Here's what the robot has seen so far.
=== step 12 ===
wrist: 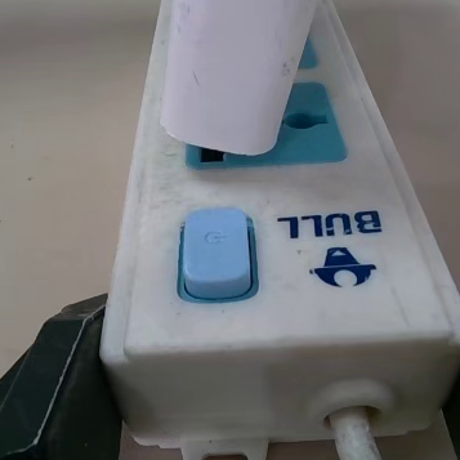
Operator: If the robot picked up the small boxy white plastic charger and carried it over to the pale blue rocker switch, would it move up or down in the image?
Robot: Down
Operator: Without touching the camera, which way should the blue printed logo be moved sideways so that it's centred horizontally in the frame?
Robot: Left
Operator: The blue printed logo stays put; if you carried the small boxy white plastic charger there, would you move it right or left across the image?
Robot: Right
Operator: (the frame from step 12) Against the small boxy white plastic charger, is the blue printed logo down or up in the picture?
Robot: Down
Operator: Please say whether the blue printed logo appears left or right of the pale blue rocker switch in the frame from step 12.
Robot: Right
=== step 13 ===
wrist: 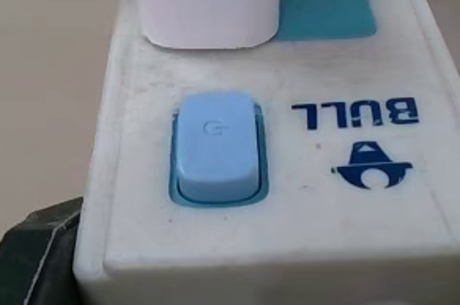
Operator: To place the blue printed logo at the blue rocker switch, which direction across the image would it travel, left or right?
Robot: Left
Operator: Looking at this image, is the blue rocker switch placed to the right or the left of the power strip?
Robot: Left
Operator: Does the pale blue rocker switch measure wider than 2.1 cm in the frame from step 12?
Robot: No
